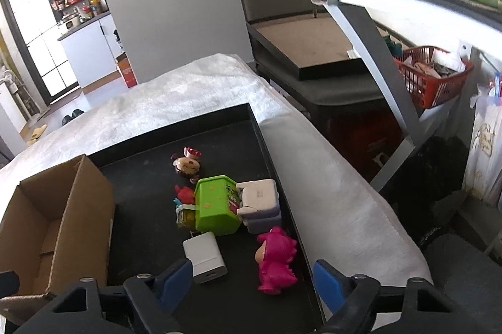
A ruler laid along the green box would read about sixty-two millimetres.
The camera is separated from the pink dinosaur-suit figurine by two hundred thirty millimetres.
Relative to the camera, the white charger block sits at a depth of two hundred fifty-five millimetres.
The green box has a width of forty-three millimetres.
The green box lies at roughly two hundred sixty-two millimetres from the camera.
